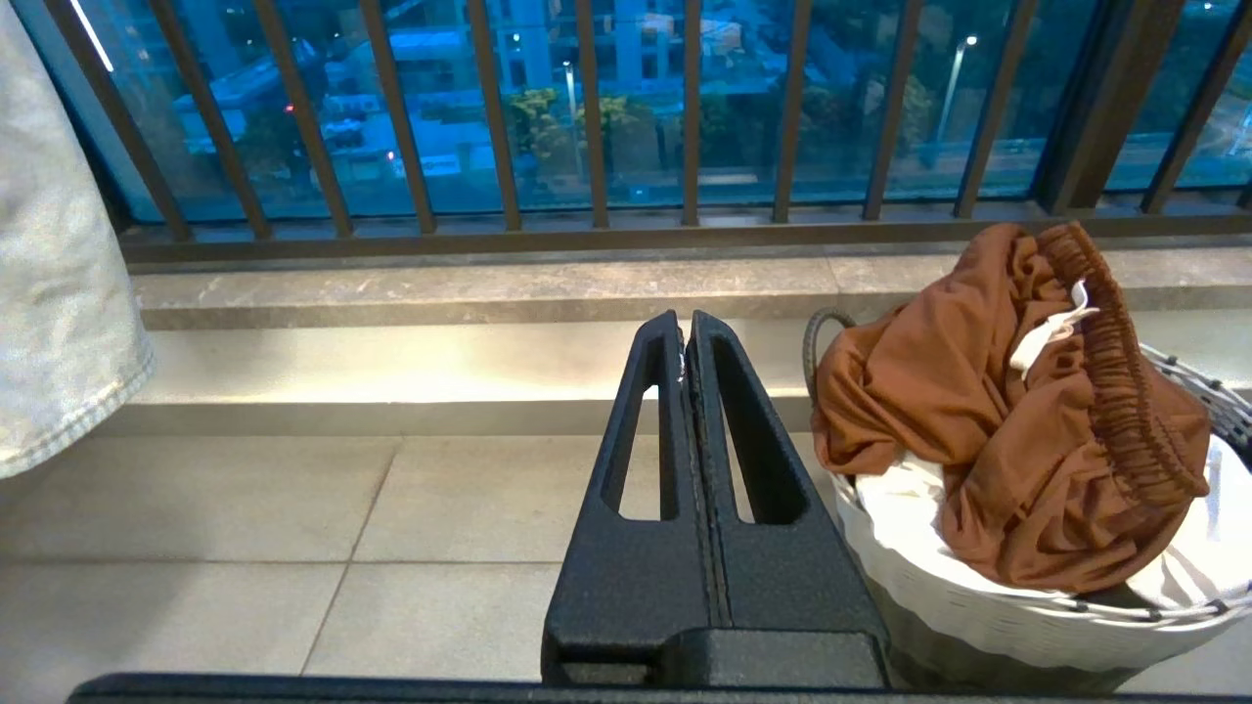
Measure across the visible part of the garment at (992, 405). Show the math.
Actual size ≈ 26.4 cm
Edge pixels: (918, 295), (1114, 586)
Size in pixels = √((1114 - 918)² + (586 - 295)²) = 351 px
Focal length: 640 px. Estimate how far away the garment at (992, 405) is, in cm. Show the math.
Depth = focal length × actual size / size in pixels = 640 × 26.4 / 351 = 48.1 cm
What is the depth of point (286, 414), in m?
1.051
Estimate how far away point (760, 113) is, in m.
0.846
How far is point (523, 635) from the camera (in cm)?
79.7
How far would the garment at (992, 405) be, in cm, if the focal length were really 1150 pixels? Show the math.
Depth = focal length × actual size / size in pixels = 1150 × 26.4 / 351 = 86.5 cm
